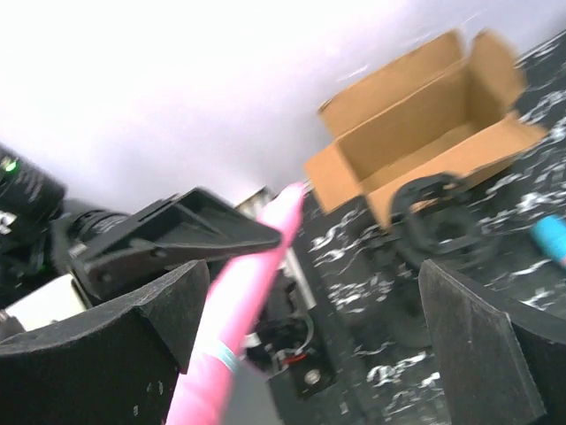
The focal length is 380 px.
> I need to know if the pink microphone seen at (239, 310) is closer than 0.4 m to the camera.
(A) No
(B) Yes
(B)
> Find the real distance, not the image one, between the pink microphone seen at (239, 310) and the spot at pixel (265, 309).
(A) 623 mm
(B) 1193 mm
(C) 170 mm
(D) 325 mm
(D)
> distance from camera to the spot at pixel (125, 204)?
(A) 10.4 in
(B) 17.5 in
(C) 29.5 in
(C)
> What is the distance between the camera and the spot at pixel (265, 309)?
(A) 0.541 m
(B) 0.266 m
(A)
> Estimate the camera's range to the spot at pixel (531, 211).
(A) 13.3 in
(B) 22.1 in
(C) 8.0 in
(B)
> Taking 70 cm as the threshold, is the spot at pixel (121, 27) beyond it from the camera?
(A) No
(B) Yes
(A)
